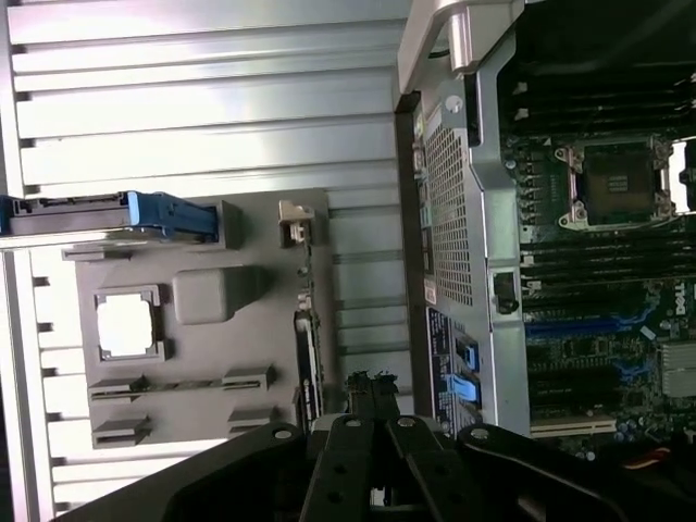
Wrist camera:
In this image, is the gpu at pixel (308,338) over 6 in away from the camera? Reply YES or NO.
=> YES
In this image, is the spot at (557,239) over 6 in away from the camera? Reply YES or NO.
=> YES
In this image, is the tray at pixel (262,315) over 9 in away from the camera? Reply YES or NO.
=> YES
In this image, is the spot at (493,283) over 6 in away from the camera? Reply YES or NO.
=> YES
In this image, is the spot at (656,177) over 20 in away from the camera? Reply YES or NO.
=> NO
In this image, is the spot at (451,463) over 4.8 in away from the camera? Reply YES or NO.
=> NO
